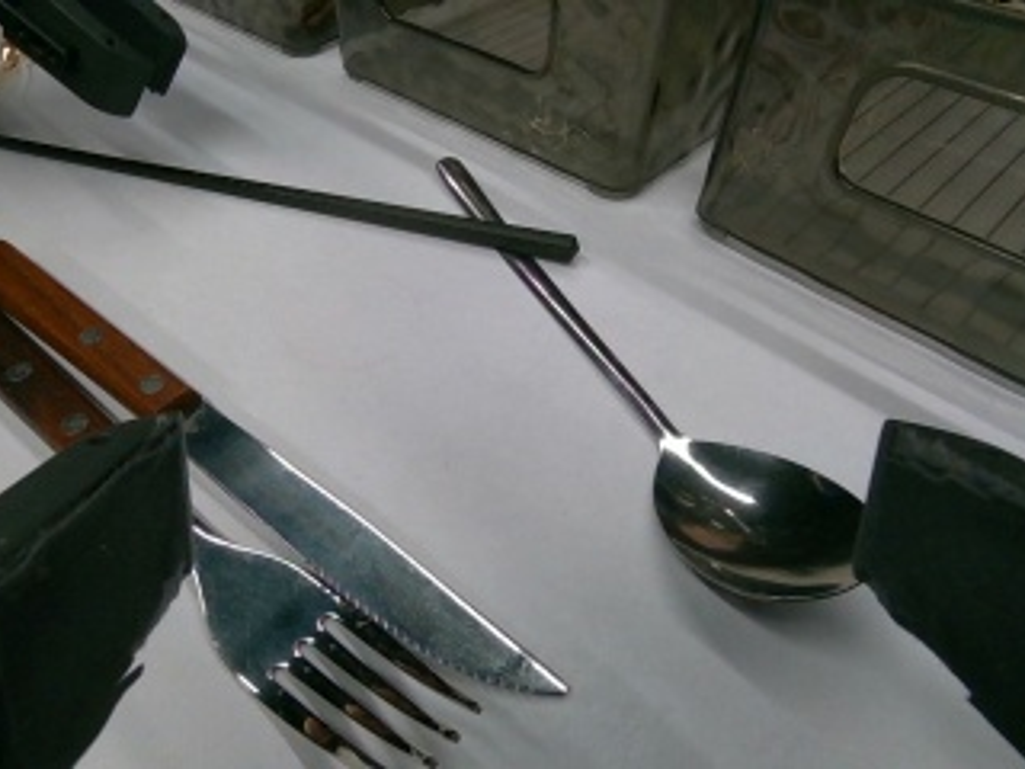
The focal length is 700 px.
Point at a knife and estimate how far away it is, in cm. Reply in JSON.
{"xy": [360, 562], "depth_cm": 14.6}
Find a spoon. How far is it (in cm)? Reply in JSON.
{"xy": [760, 520], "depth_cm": 13.9}
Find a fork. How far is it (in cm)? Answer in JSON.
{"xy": [273, 616], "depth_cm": 13.8}
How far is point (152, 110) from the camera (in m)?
0.284
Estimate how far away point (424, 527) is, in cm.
15.2
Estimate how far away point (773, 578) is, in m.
0.133
